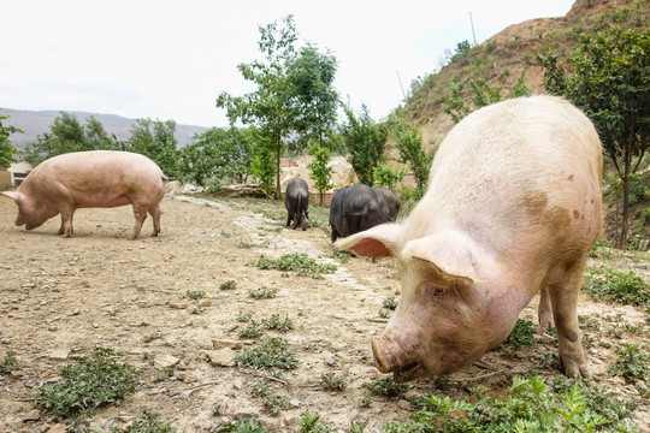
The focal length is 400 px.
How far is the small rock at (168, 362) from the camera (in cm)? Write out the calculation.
Opposite edges: (153, 362), (179, 361)
Real size: about 18.5 cm
Apparent size = sqrt((179 - 153)^2 + (362 - 361)^2) = 26 px
Depth = focal length * real size / apparent size = 400 * 18.5 / 26 = 284.6 cm
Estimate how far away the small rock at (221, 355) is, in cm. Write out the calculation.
Opposite edges: (206, 355), (236, 355)
Real size: about 21.7 cm
Apparent size = 236 - 206 = 30 px
Depth = focal length * real size / apparent size = 400 * 21.7 / 30 = 289.3 cm
